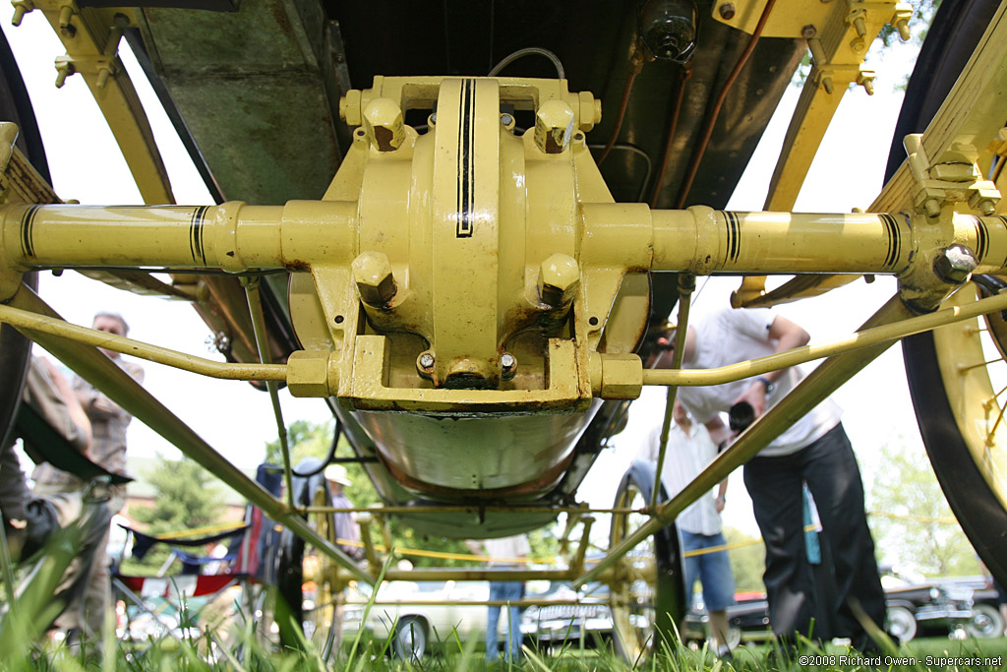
1. Does the man in white shirt located at x=788, y=474 fit in 0.3 metres of space side to side? Answer in JSON.
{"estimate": false}
2. How much distance lies between the man in white shirt located at x=788, y=474 and the black rubber tire located at x=295, y=573, point to point in meters? Answer in JSON.
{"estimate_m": 2.14}
3. Determine the physical width of the black rubber tire located at x=295, y=573. Give it in meters. Answer in JSON.
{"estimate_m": 0.11}
4. I want to know how far the man in white shirt located at x=788, y=474 is from the camera. Give it in meters. Answer in JSON.
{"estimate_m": 3.79}
5. Work out how long the black rubber tire located at x=295, y=573 is. Give it in meters. Answer in JSON.
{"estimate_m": 0.78}
6. How far does the black rubber tire located at x=295, y=573 lie from the point of view of this shot in meters? Answer in JSON.
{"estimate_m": 3.69}
